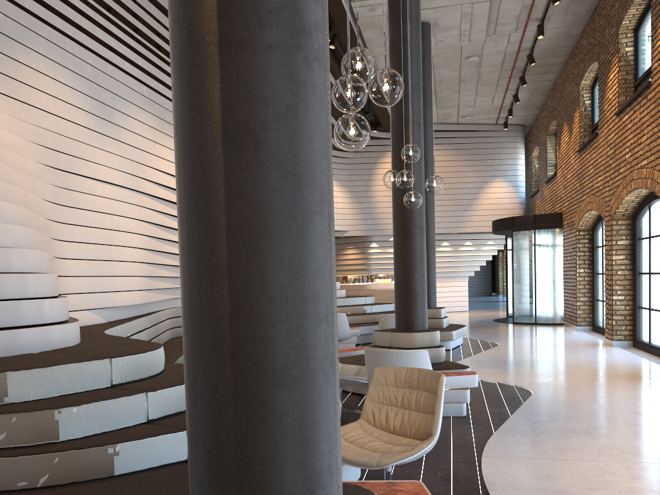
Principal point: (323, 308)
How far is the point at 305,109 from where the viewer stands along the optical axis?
1236 mm

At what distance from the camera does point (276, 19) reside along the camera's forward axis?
1.19 metres

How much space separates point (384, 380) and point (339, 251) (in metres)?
16.5

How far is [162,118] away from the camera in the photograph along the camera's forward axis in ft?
25.7

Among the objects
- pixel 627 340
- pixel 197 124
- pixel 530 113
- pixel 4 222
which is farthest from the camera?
pixel 530 113

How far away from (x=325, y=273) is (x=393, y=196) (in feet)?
17.7

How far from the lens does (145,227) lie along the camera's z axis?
748cm

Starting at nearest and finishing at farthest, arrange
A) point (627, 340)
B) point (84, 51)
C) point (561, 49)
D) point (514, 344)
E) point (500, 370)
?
1. point (84, 51)
2. point (500, 370)
3. point (627, 340)
4. point (514, 344)
5. point (561, 49)

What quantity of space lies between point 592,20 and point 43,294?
36.4ft

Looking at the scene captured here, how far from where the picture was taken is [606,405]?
5.60 metres

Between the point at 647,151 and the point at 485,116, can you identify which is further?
the point at 485,116

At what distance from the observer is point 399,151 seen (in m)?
6.38

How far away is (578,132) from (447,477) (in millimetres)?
10656

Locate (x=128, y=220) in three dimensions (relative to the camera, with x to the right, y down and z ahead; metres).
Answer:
(-2.40, -1.09, 6.99)

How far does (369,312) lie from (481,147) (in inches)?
358

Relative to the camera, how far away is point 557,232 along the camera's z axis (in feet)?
45.8

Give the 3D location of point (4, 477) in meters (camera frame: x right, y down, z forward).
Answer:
(-1.49, 0.79, 2.66)

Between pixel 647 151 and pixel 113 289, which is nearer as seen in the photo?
pixel 113 289

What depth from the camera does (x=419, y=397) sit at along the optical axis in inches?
136

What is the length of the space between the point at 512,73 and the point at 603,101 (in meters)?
4.17

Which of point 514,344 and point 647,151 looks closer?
point 647,151

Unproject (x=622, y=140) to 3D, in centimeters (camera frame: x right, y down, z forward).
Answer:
(478, -270, 909)

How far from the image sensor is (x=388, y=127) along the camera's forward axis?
57.9 ft
